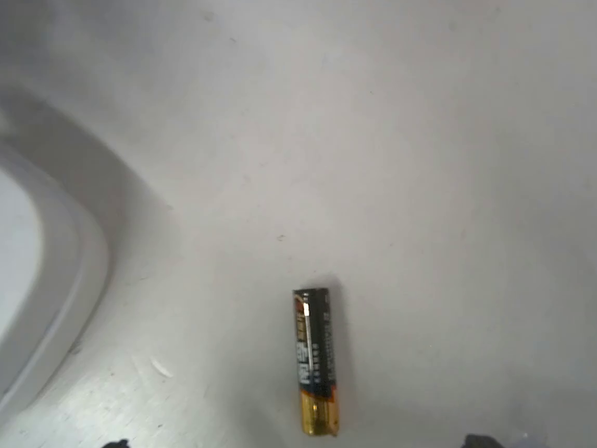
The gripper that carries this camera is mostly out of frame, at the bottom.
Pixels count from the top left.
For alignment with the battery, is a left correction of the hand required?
Nope
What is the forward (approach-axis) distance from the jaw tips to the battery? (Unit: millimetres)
35mm
